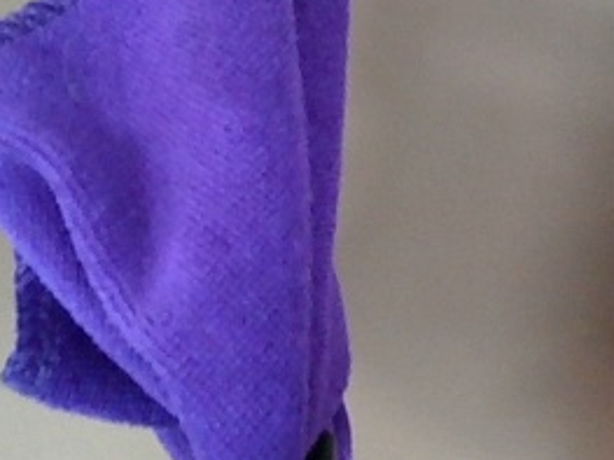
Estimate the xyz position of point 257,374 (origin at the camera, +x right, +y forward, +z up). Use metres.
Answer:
(-0.007, 0.136, -0.021)

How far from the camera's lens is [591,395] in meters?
0.383

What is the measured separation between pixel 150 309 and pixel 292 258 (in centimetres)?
2.2

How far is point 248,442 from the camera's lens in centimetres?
13.6

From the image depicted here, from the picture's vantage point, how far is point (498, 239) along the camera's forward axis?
1.153 feet

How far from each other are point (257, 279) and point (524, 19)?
211 mm

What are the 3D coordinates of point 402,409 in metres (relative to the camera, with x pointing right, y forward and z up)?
(0.041, 0.393, -0.076)

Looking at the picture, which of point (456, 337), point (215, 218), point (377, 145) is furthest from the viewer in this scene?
point (456, 337)

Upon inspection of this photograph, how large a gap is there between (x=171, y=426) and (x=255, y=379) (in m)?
0.022

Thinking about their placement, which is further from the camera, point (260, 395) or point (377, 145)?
point (377, 145)

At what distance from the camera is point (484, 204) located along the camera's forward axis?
0.345 meters

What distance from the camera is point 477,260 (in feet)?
1.169

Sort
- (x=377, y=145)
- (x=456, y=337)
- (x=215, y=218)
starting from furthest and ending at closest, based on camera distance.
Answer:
(x=456, y=337) → (x=377, y=145) → (x=215, y=218)

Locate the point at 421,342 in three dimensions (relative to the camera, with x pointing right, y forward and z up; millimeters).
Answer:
(47, 376, -46)

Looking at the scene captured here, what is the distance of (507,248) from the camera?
1.159 feet

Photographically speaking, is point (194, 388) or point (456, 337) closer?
point (194, 388)

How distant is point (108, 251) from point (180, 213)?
12mm

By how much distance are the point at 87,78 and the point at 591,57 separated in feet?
0.744

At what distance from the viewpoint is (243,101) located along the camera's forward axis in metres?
0.131

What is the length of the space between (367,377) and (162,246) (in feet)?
0.868

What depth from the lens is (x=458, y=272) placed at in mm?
359

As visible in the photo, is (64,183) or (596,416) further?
(596,416)

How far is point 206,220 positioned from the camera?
130 mm
